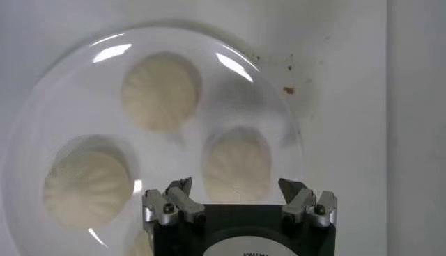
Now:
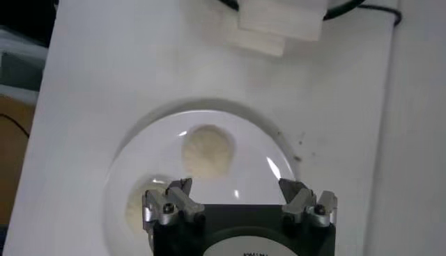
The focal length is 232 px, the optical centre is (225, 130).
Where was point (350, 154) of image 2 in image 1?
[354, 78]
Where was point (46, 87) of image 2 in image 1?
out of view
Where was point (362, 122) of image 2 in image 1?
[363, 35]
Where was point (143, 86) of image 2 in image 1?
[54, 10]
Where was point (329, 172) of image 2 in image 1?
[332, 103]
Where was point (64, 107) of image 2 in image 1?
out of view
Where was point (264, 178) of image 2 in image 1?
[248, 121]
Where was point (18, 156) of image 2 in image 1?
out of view
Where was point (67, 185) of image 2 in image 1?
out of view
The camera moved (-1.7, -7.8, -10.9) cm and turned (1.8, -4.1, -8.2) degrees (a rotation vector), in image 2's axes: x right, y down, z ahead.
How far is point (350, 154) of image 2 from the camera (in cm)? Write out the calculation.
Match in image 1: (354, 78)
Lens distortion: small
Corrected for the turn = (354, 78) rotated by (-1.8, 4.1, 8.2) degrees = (382, 104)
Parallax in y = 104 - 154 = -50 px
Pixels from centre = 104 - 130 = -26 px
Depth = (focal length * move down - pixels from centre * move ahead) / parallax = (232 * (-7.8) - (-26) * (-10.9)) / (-50) = (-1809.6 - 283.4) / (-50) = -2093 / (-50) = 41.9 cm
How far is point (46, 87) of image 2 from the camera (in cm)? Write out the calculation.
Match in image 1: out of view, so can't triangulate
Depth ≈ 36.8 cm
